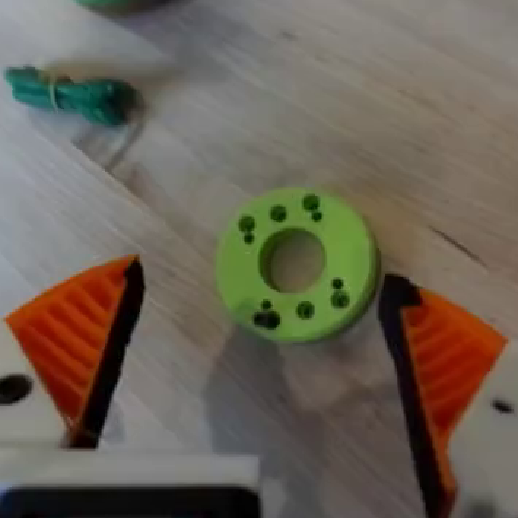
How wide do my fingers need to spread to hold the green disc located at x=292, y=317?
=> Approx. 3.5 inches
